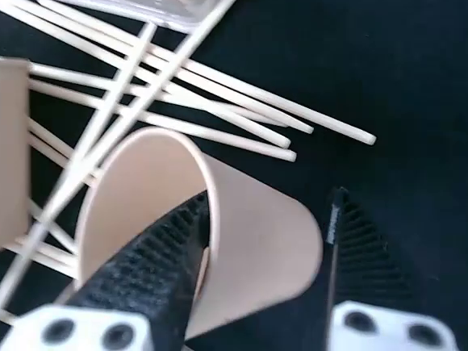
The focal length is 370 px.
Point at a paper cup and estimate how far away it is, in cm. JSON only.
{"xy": [8, 149], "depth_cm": 19.3}
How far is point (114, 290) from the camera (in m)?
0.089
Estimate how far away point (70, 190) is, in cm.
20.7
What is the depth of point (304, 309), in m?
0.210
